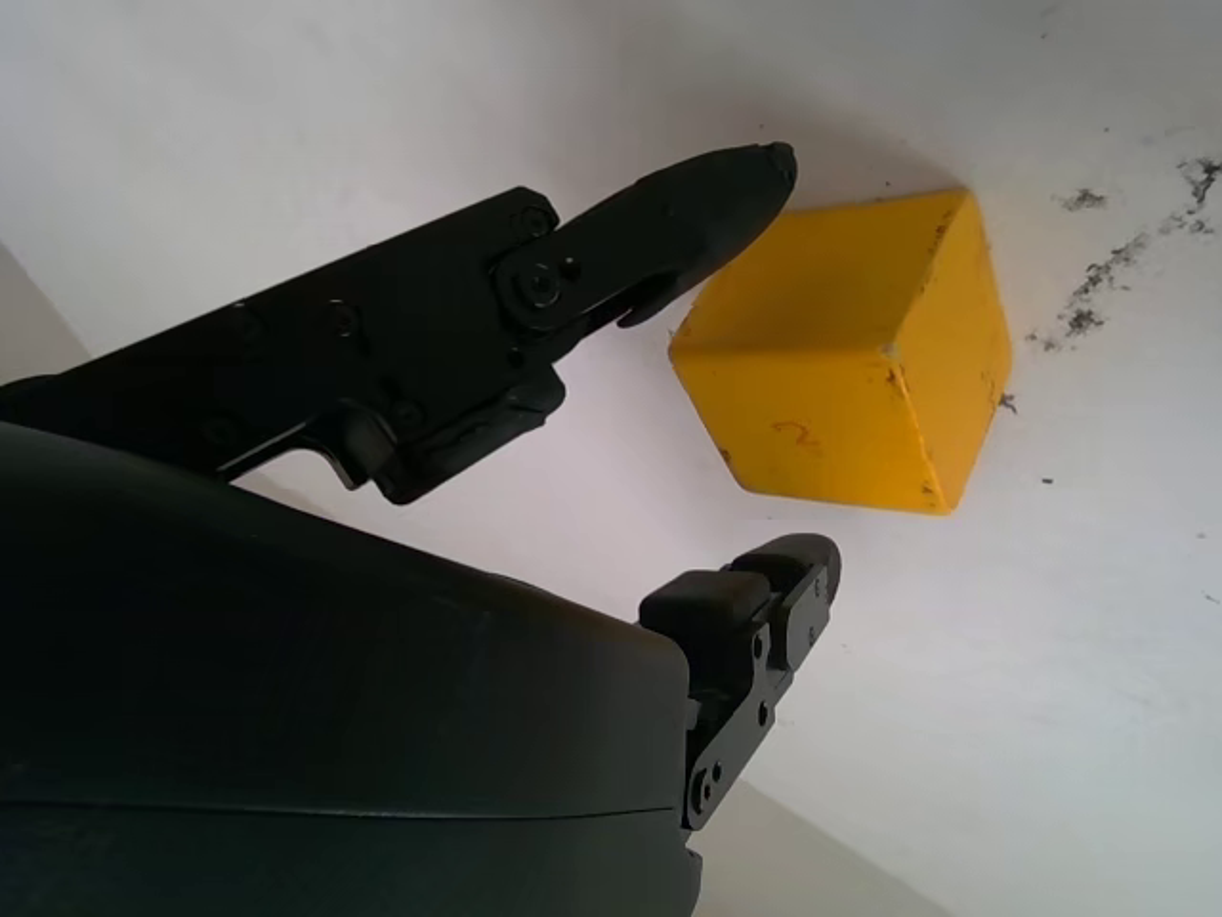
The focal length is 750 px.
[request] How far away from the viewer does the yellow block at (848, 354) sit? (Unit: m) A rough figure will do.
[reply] Approximately 0.13 m
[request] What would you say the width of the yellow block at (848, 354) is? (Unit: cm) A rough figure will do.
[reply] Approximately 7 cm
